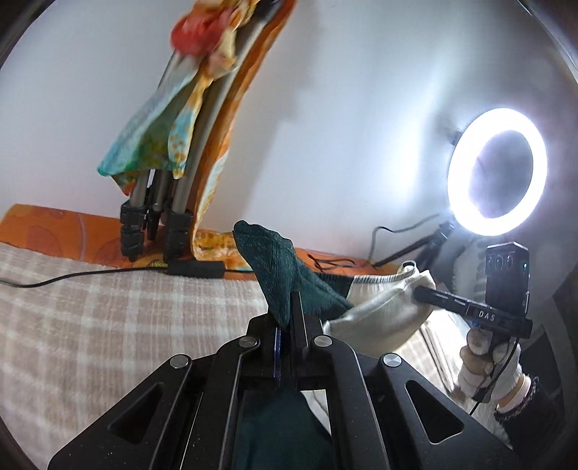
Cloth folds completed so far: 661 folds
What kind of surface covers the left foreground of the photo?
A checked fabric cover
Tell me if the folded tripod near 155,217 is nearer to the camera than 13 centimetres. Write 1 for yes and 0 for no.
0
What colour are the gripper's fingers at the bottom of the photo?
Black
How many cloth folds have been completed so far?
So far, 661 folds have been completed.
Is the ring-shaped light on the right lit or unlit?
Lit
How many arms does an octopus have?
An octopus has eight arms.
